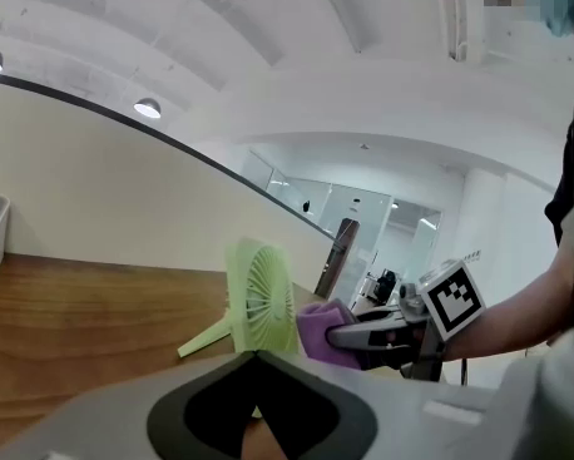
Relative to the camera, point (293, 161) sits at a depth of 4.27 m.
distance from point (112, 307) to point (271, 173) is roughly 4.47 m
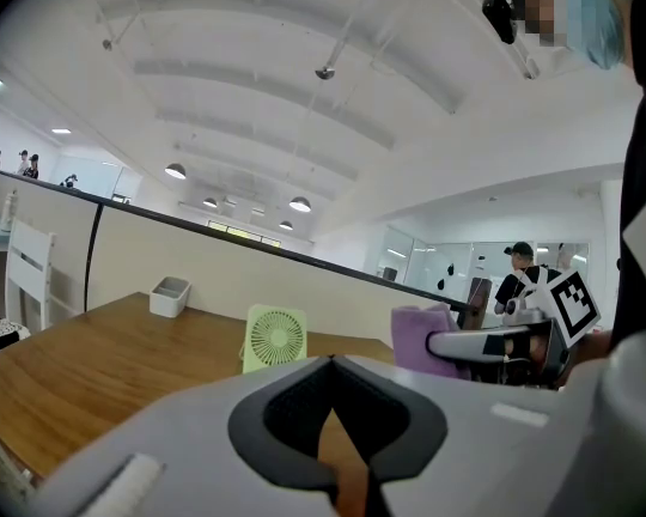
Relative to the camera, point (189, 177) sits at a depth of 5.04 m.
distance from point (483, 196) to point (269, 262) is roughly 2.34 m
